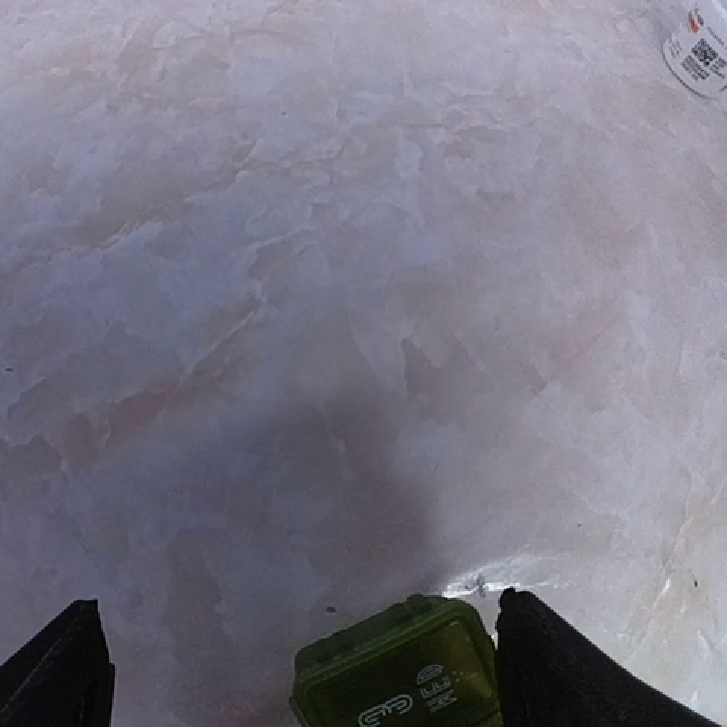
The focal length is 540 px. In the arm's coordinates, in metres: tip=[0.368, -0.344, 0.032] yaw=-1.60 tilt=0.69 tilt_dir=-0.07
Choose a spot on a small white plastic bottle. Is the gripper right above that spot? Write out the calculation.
Small white plastic bottle: pixel (692, 49)
Spot straight below the gripper: (298, 603)
Offset right in the picture ≈ 0.158 m
Offset up in the picture ≈ 0.178 m
Picture right, in the arm's axes = (cos(yaw), sin(yaw)) = (cos(-1.60), sin(-1.60)) = (-0.029, -1.000)
Picture up, in the arm's axes = (-sin(yaw), cos(yaw)) = (1.000, -0.029)
Move = offset right × picture right + offset up × picture up = 0.158 × (-0.029, -1.000) + 0.178 × (1.000, -0.029) = (0.173, -0.163) m
Goal = tip + move = (0.368, -0.344) + (0.173, -0.163) = (0.541, -0.507) m
Distance to move = √(0.173² + (-0.163)²) = 0.238 m
Lined up (within 0.02 m)? 0.238 ≥ 0.02, so no
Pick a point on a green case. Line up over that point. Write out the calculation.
Green case: pixel (417, 665)
Spot straight below the gripper: (298, 603)
Offset right in the picture ≈ 0.022 m
Offset up in the picture ≈ -0.009 m
Picture right, in the arm's axes = (cos(yaw), sin(yaw)) = (cos(-1.60), sin(-1.60)) = (-0.029, -1.000)
Picture up, in the arm's axes = (-sin(yaw), cos(yaw)) = (1.000, -0.029)
Move = offset right × picture right + offset up × picture up = 0.022 × (-0.029, -1.000) + (-0.009) × (1.000, -0.029) = (-0.010, -0.022) m
Goal = tip + move = (0.368, -0.344) + (-0.010, -0.022) = (0.358, -0.366) m
Distance to move = √((-0.010)² + (-0.022)²) = 0.024 m
Lined up before moving (within 0.02 m)? 0.024 ≥ 0.02, so no
